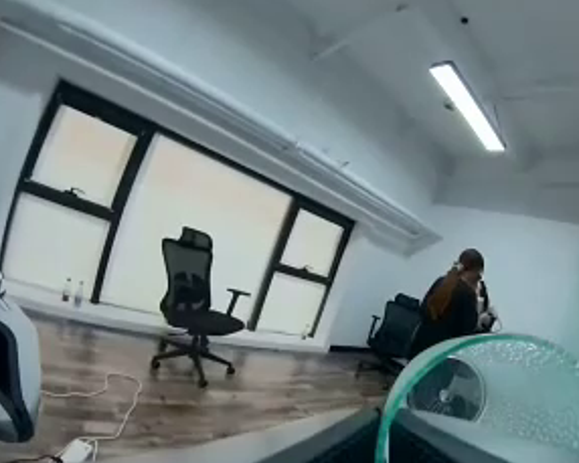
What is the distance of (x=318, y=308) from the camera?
4.142 metres

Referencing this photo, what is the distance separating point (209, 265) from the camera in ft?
9.714

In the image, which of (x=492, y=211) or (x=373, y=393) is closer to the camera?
(x=373, y=393)

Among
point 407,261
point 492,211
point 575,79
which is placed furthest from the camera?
point 407,261

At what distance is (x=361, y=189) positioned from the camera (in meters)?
3.250

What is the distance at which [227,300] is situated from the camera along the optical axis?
11.624 ft

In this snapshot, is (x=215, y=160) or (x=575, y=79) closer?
(x=575, y=79)

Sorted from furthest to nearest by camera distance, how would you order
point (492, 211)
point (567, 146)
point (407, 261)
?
1. point (407, 261)
2. point (492, 211)
3. point (567, 146)

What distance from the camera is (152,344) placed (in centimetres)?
268.4

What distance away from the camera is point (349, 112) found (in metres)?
3.455

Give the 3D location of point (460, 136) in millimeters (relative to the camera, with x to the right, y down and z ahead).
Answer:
(2259, -1379, 3671)

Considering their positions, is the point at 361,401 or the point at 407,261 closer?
the point at 361,401

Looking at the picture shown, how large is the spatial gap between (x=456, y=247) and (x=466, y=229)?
297 mm

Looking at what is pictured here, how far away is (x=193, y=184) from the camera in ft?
10.654

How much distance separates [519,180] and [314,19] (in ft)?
10.426

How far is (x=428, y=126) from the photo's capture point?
3848 mm

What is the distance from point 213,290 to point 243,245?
59.6 cm

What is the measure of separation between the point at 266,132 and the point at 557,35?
2.601m

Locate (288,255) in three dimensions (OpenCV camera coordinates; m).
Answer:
(-0.018, 0.298, 3.845)

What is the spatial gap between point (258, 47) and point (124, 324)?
2.849 meters

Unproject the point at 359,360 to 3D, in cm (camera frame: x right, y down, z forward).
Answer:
(89.6, 179.4, 391.2)

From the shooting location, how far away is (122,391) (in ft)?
6.093

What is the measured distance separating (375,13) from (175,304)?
3.047 metres
